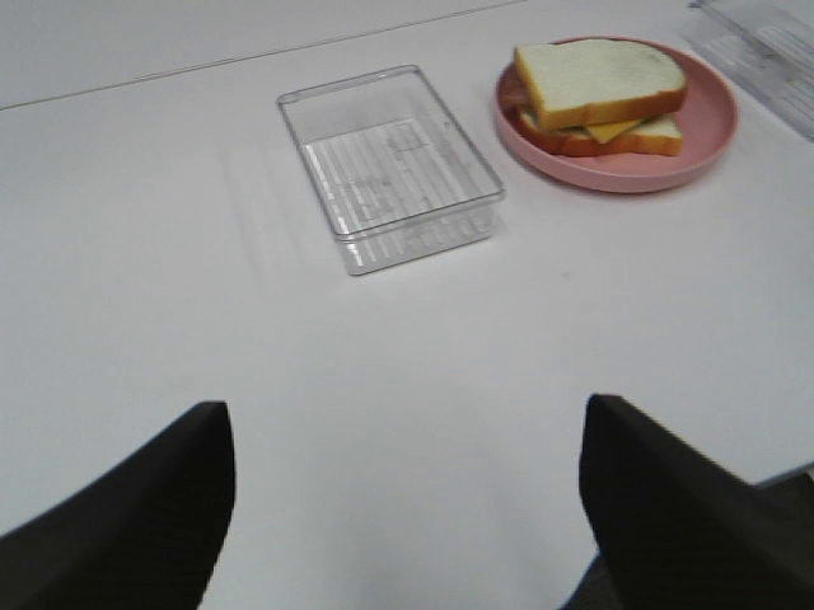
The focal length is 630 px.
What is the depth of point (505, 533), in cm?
34.8
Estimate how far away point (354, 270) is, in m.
0.47
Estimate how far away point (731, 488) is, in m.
0.09
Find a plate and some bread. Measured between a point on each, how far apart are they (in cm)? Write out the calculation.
Plate: pixel (707, 115), depth ≈ 56.4 cm
Bread: pixel (589, 81), depth ≈ 53.5 cm
Offset in the image plane ≈ 11.5 cm
Depth offset = 56.4 - 53.5 = 2.9 cm
Distance = sqrt(offset in the image plane^2 + depth offset^2) = sqrt(11.5^2 + 2.9^2) = 11.9 cm
